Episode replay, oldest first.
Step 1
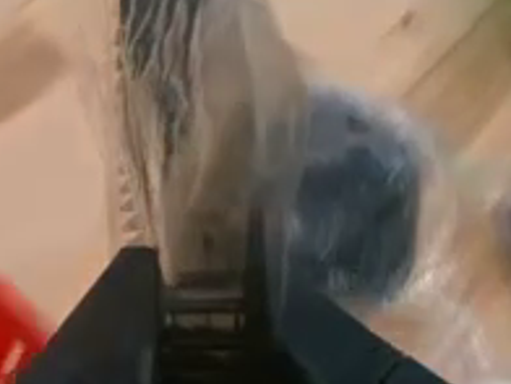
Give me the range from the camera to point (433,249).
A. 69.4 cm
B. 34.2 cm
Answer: B
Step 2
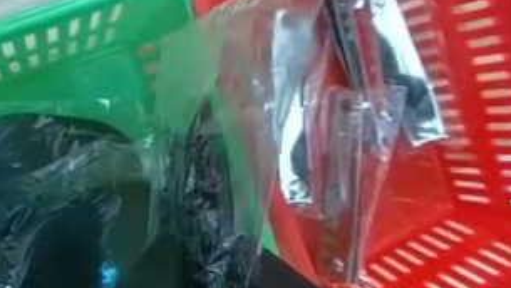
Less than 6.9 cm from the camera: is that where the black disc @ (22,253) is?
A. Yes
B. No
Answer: B
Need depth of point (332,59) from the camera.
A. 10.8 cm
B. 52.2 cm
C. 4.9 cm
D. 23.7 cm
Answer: D
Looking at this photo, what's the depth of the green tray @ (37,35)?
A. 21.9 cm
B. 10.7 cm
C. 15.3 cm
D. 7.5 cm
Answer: C
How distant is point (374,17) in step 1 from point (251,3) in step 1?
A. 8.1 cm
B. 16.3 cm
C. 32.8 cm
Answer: C
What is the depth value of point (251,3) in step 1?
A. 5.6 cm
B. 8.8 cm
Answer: B
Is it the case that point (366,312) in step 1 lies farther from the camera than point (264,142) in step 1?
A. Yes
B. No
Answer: A
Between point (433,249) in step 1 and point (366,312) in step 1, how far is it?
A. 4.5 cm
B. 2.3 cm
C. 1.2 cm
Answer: A
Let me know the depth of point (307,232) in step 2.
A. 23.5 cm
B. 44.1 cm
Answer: A
